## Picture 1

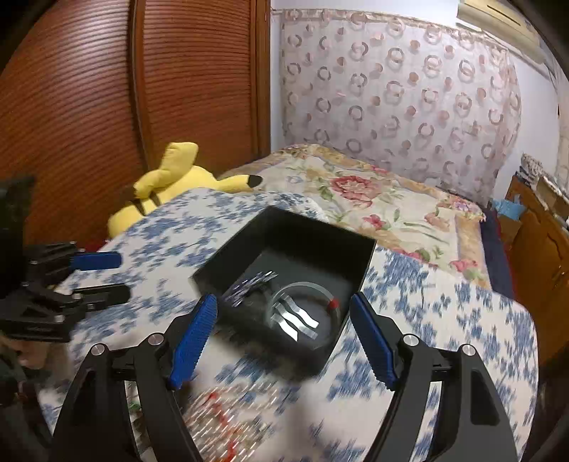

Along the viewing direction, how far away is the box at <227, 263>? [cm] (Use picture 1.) 21.3cm, roughly.
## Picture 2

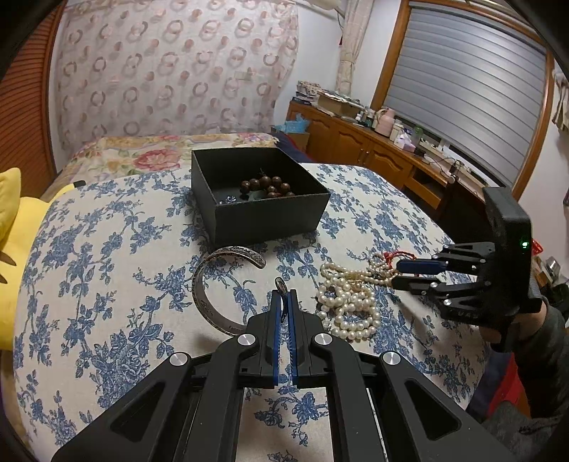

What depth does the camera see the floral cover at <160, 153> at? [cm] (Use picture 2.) The camera is 96.1cm from the floral cover at <160, 153>.
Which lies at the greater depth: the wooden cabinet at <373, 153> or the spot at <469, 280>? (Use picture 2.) The wooden cabinet at <373, 153> is more distant.
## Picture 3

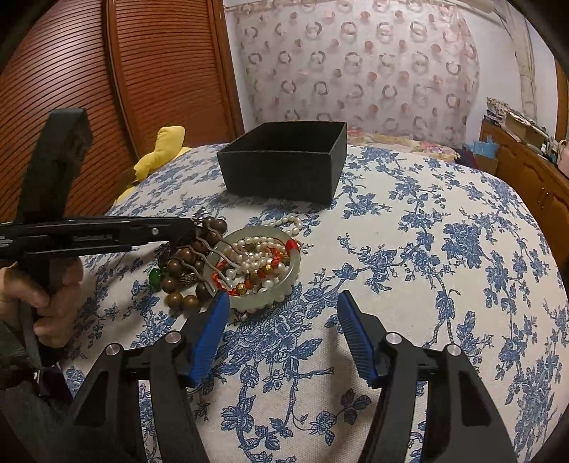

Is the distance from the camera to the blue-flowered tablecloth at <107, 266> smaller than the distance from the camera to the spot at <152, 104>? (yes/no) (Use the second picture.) yes
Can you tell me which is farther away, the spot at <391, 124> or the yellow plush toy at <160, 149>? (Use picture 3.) Probably the spot at <391, 124>.
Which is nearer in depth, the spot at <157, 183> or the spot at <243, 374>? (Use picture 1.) The nearer one is the spot at <243, 374>.
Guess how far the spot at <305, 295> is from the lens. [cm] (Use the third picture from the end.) Its depth is about 22.4cm.
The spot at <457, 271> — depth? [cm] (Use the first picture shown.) 56.9cm.
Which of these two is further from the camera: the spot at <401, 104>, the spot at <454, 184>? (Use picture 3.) I think the spot at <401, 104>.
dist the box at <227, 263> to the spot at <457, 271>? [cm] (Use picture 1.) Approximately 74.3cm.
